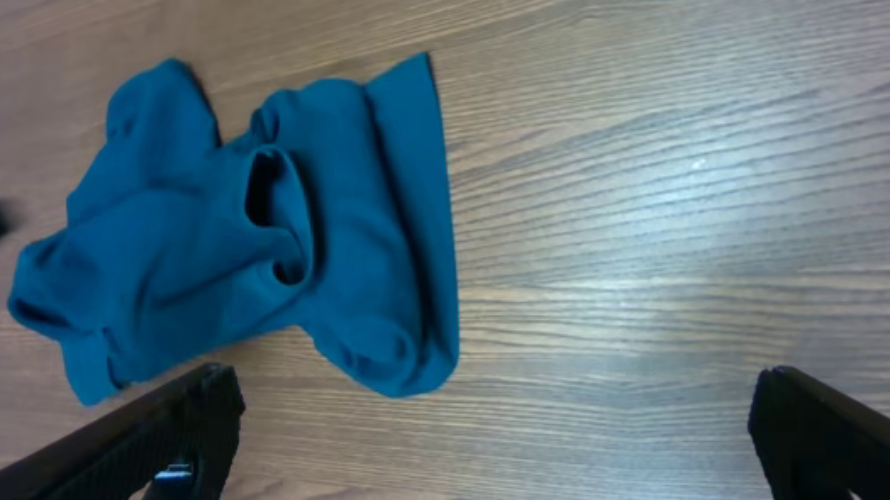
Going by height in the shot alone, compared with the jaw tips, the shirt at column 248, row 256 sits higher.
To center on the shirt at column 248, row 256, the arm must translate left.
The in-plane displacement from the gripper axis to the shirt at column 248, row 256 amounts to 21.7 cm left and 17.8 cm down.
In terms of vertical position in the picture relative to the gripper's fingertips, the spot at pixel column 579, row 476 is further down.
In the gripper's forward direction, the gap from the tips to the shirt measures 33.8 cm.
